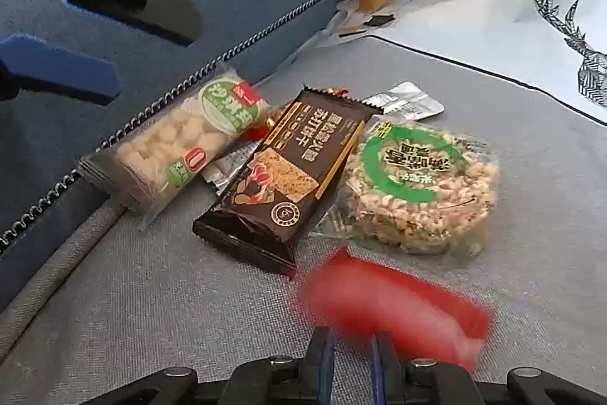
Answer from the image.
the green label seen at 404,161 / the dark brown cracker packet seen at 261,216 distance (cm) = 7.8
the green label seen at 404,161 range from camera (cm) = 23.8
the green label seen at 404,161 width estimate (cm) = 4.3
